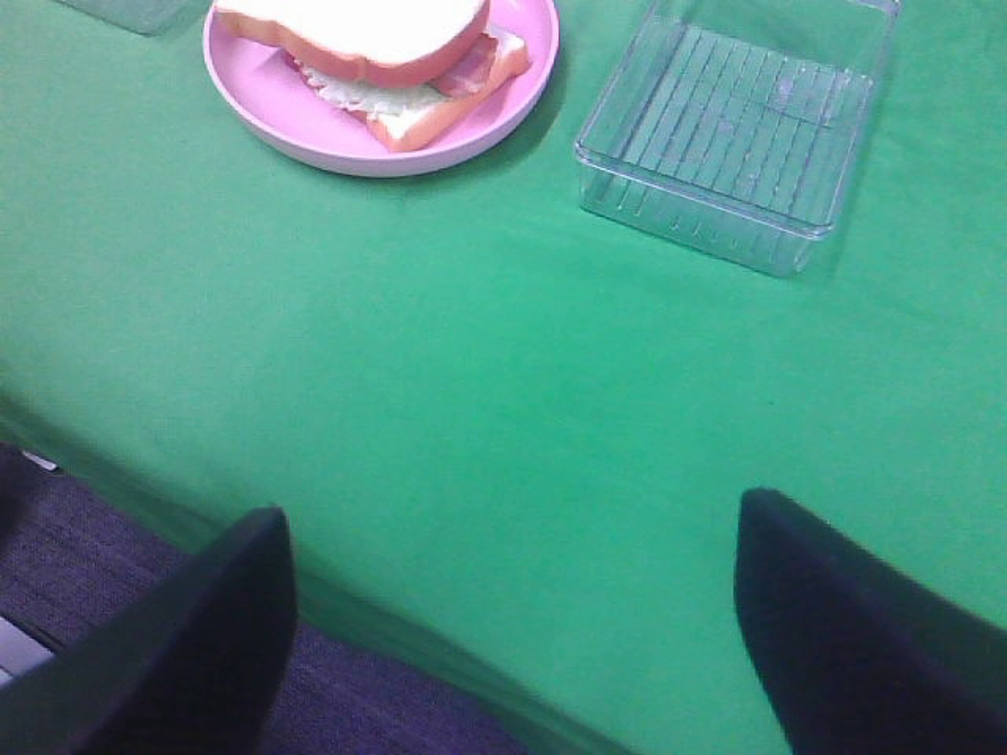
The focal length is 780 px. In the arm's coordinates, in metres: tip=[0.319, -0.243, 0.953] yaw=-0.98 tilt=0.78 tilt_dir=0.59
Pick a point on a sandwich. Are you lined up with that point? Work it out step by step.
Sandwich: at (406, 66)
Going straight down, the gripper lands at: (491, 642)
Offset right in the picture ≈ -0.046 m
Offset up in the picture ≈ 0.285 m
Picture right, in the arm's axes = (cos(yaw), sin(yaw)) = (cos(-0.98), sin(-0.98)) = (0.557, -0.830)
Picture up, in the arm's axes = (-sin(yaw), cos(yaw)) = (0.830, 0.557)
Move = offset right * picture right + offset up * picture up = -0.046 * (0.557, -0.830) + 0.285 * (0.830, 0.557) = (0.211, 0.197) m
Goal = tip + move = (0.319, -0.243) + (0.211, 0.197) = (0.530, -0.046) m
Length of the move = sqrt(0.211^2 + 0.197^2) = 0.289 m
Lined up (within 0.02 m)? 0.289 >= 0.02, so no
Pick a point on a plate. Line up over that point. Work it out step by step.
Plate: at (260, 85)
Going straight down, the gripper lands at: (491, 642)
Offset right in the picture ≈ -0.136 m
Offset up in the picture ≈ 0.309 m
Picture right, in the arm's axes = (cos(yaw), sin(yaw)) = (cos(-0.98), sin(-0.98)) = (0.557, -0.830)
Picture up, in the arm's axes = (-sin(yaw), cos(yaw)) = (0.830, 0.557)
Move = offset right * picture right + offset up * picture up = -0.136 * (0.557, -0.830) + 0.309 * (0.830, 0.557) = (0.181, 0.285) m
Goal = tip + move = (0.319, -0.243) + (0.181, 0.285) = (0.500, 0.042) m
Length of the move = sqrt(0.181^2 + 0.285^2) = 0.338 m
Lined up already (within 0.02 m)? 0.338 >= 0.02, so no
